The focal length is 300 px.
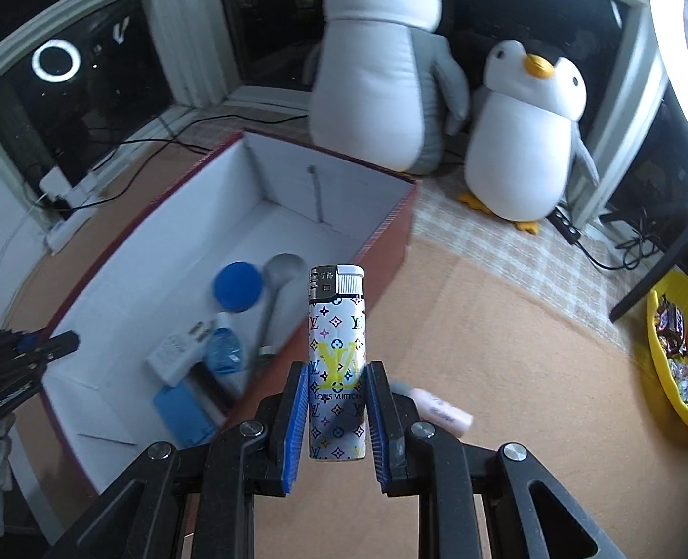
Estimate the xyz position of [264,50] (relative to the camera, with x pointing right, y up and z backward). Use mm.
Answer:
(-144, 434, -440)

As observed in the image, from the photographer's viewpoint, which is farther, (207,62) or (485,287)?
(207,62)

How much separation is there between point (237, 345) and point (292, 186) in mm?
168

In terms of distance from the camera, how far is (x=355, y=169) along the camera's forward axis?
232 mm

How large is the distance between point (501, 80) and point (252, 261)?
311 millimetres

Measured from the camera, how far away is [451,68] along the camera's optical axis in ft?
0.802

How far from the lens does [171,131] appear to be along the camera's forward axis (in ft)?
1.609

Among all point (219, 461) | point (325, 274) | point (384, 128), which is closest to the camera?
point (219, 461)

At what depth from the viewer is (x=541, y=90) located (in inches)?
7.57

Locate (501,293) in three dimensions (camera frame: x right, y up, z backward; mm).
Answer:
(155, -13, -271)

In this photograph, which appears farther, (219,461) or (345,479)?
(345,479)

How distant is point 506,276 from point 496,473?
0.262 metres

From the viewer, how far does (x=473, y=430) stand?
206 mm

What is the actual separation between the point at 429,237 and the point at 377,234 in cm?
14.9

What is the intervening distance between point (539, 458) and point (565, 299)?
168mm

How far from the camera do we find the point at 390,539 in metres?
0.164

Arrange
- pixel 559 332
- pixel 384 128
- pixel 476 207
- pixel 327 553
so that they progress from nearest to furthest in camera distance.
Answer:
pixel 327 553, pixel 559 332, pixel 384 128, pixel 476 207

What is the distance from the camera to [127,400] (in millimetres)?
223

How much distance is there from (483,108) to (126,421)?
18.39 inches

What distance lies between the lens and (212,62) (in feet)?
1.494

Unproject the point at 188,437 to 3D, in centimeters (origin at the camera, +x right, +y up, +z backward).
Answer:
(-12.9, -13.0, -20.5)

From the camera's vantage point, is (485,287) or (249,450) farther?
(485,287)

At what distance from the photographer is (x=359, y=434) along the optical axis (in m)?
0.107
